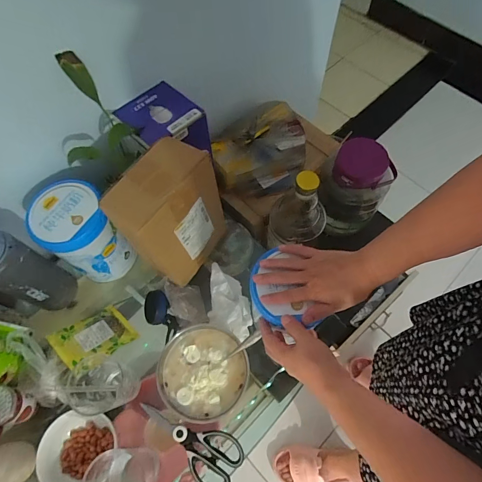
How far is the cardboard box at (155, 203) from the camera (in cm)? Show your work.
Opposite edges: (129, 167), (214, 248)
Real span ≈ 20.8 cm
Span in pixels = √((214 − 129)² + (248 − 167)²) = 117 px
Focal length ≈ 340 px
Distance = focal length × real span / span in pixels = 340 × 20.8 / 117 = 60.4 cm
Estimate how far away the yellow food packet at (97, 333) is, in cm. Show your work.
Opposite edges: (57, 355), (128, 320)
Real span ≈ 14.8 cm
Span in pixels = √((128 − 57)² + (355 − 320)²) = 79 px
Distance = focal length × real span / span in pixels = 340 × 14.8 / 79 = 63.7 cm
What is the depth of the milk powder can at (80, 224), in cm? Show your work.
Opposite edges: (48, 185), (108, 282)
Real span ≈ 21.7 cm
Span in pixels = √((108 − 48)² + (282 − 185)²) = 114 px
Distance = focal length × real span / span in pixels = 340 × 21.7 / 114 = 64.7 cm
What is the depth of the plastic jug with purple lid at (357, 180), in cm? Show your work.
Opposite edges: (355, 137), (355, 232)
Real span ≈ 25.1 cm
Span in pixels = 232 − 137 = 95 px
Distance = focal length × real span / span in pixels = 340 × 25.1 / 95 = 89.8 cm
